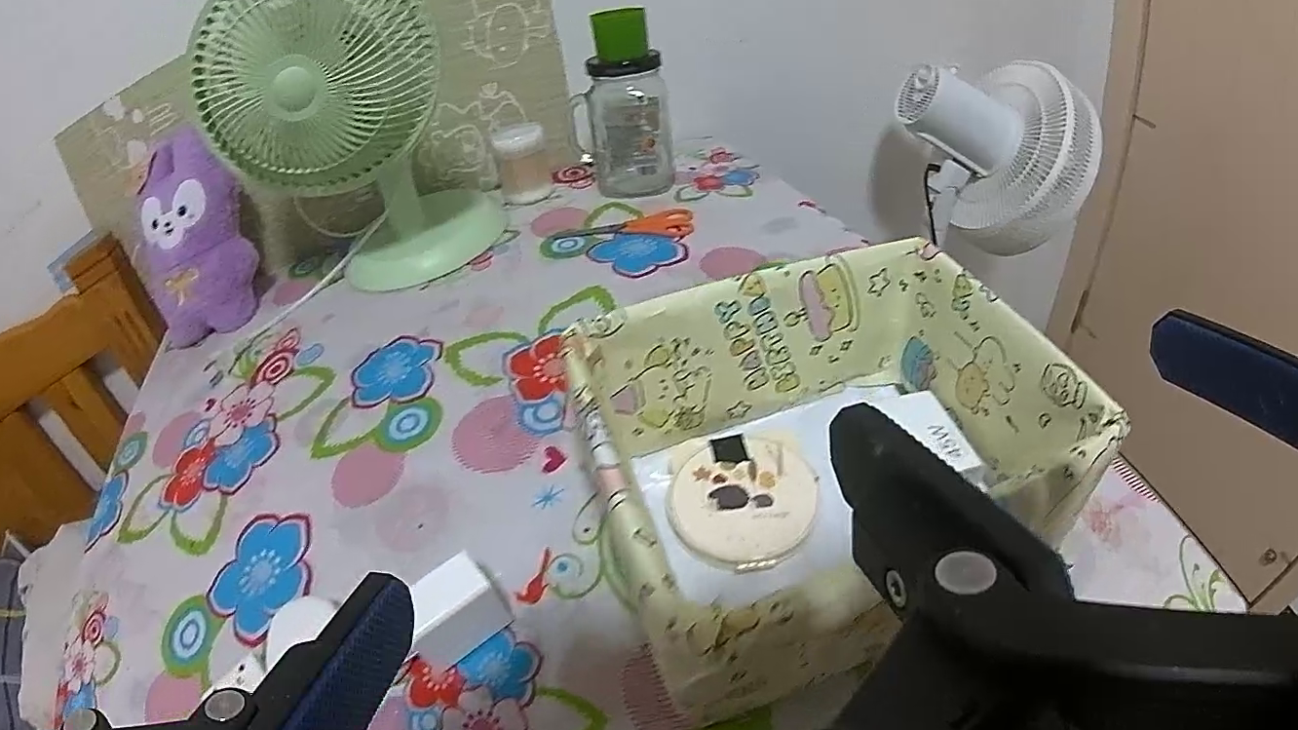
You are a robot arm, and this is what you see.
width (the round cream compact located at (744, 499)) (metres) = 0.07
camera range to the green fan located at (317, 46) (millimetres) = 308
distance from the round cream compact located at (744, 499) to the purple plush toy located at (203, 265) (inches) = 22
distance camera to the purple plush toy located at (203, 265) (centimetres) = 45
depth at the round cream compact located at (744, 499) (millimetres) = 278
